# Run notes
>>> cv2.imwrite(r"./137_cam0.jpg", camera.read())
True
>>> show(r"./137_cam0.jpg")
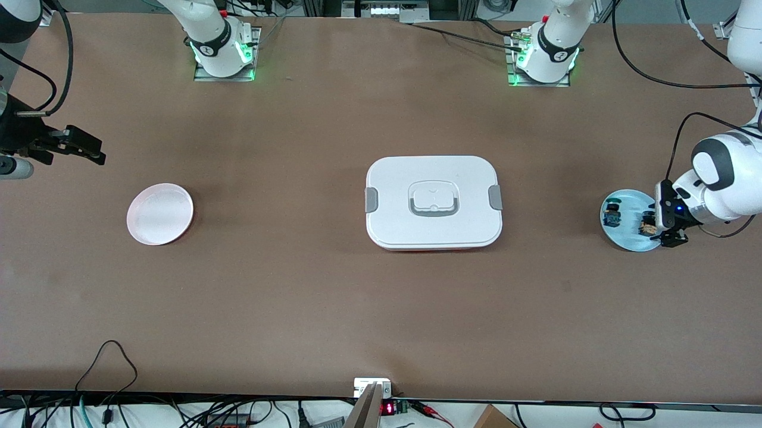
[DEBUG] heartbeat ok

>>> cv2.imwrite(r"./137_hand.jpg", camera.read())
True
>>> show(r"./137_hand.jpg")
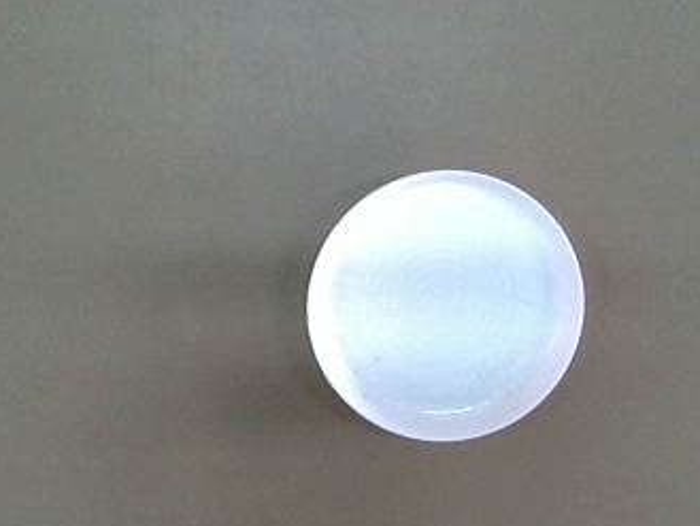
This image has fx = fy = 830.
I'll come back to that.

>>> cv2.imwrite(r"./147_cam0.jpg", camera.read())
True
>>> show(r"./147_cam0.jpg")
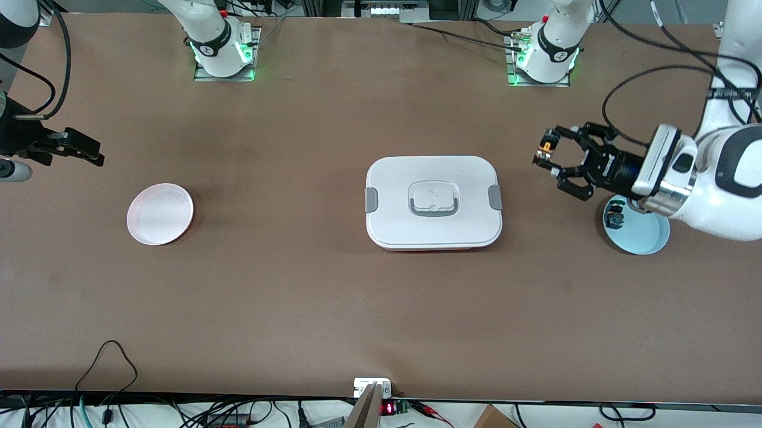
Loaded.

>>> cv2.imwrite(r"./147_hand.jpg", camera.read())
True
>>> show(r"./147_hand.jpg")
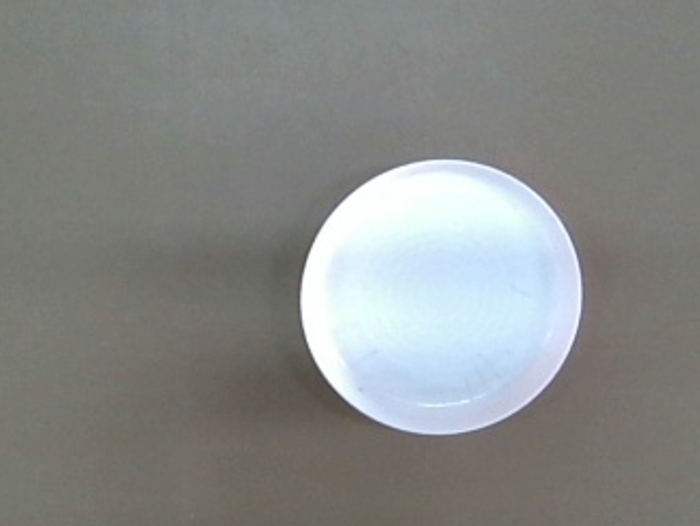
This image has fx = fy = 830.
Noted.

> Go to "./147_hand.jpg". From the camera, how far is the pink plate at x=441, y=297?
Roughly 560 mm.
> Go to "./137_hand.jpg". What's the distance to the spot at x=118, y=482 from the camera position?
About 586 mm.
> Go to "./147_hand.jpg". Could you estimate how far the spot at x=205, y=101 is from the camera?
I'd estimate 539 mm.
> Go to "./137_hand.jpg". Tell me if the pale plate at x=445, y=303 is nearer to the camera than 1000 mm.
Yep.
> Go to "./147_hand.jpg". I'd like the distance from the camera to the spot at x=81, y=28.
530 mm.
